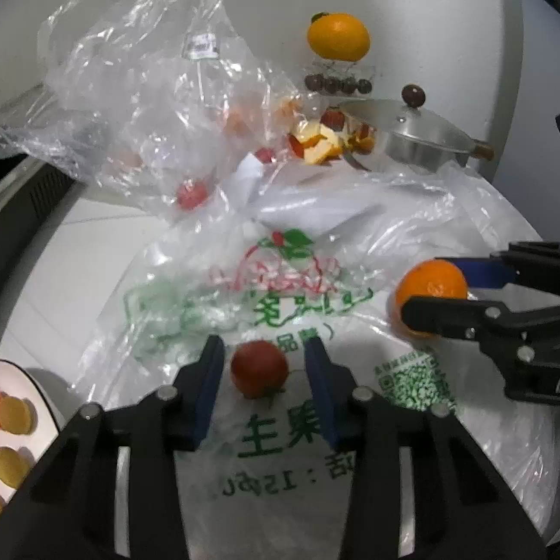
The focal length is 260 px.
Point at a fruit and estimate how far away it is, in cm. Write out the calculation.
Location: (258, 364)
Endpoints: (231, 375), (287, 362)
Span in the image = √((287 − 231)² + (375 − 362)²) = 57 px
Physical span ≈ 2.7 cm
Distance = focal length × physical span ÷ span in the image = 260 × 2.7 ÷ 57 = 12.3 cm
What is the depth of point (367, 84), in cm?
31.0
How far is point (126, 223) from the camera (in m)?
0.230
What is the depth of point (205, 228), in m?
0.141
